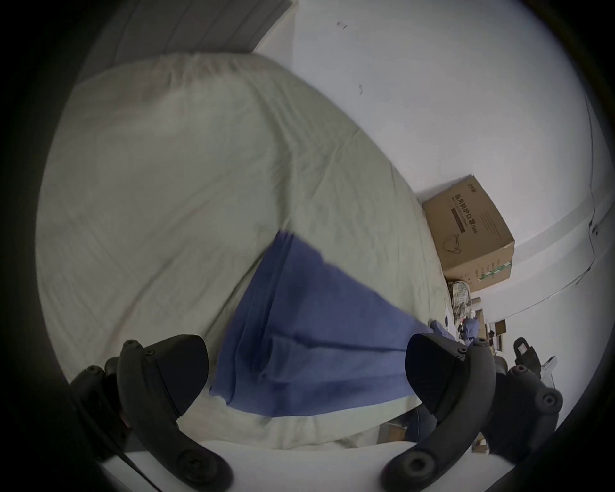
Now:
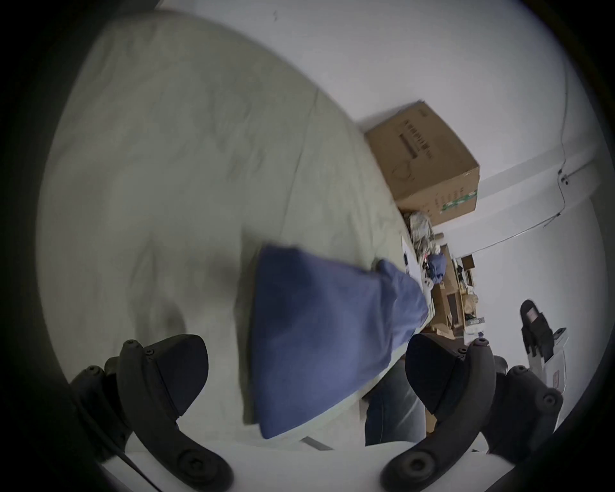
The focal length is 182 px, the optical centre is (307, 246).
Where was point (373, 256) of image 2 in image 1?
[428, 316]
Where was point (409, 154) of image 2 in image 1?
[458, 228]
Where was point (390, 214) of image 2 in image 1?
[440, 282]
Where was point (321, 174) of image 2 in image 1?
[407, 261]
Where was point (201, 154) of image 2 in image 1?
[369, 255]
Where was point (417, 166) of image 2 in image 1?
[464, 240]
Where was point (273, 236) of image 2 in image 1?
[395, 304]
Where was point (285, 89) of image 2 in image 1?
[380, 180]
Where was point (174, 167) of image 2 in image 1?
[364, 264]
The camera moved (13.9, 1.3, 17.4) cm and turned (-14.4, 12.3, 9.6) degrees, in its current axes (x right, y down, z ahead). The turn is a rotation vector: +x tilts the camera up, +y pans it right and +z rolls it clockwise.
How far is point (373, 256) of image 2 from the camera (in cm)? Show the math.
In image 1: (428, 316)
Lens distortion: too large to triangulate
Depth ≈ 35.1 cm
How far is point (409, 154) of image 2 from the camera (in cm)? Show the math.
In image 1: (458, 228)
Lens distortion: too large to triangulate
Depth ≈ 80.8 cm
